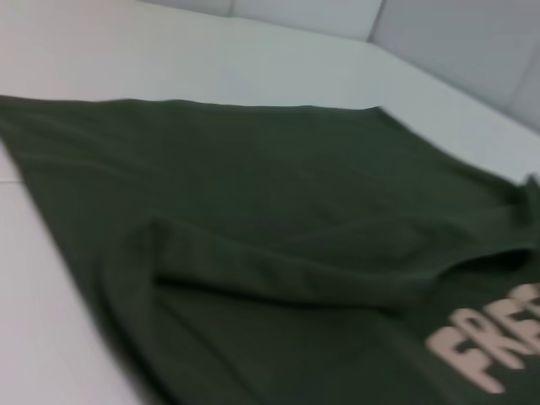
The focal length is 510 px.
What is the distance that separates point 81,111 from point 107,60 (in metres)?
0.157

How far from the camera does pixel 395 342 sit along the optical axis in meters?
0.308

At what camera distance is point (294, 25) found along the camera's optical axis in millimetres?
1064

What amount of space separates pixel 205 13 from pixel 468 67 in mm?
517

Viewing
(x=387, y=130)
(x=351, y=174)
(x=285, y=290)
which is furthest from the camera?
(x=387, y=130)

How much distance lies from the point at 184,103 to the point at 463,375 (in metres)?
0.378

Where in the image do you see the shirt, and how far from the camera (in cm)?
(278,245), 36.5 cm

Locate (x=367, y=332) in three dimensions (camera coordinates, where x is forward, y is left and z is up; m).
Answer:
(0.308, -0.062, -0.076)

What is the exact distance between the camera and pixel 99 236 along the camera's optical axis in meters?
0.315

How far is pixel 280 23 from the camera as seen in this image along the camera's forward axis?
104.5 cm

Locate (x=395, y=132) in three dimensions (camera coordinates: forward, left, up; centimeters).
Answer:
(67.6, -17.2, 9.7)

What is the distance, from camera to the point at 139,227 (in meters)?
0.330

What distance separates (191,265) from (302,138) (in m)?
0.287

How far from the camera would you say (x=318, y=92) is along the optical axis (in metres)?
0.733

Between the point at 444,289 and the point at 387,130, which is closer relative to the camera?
the point at 444,289

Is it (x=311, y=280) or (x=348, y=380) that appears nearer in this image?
(x=348, y=380)

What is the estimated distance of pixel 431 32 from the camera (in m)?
1.070

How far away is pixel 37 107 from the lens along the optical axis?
43.6 centimetres
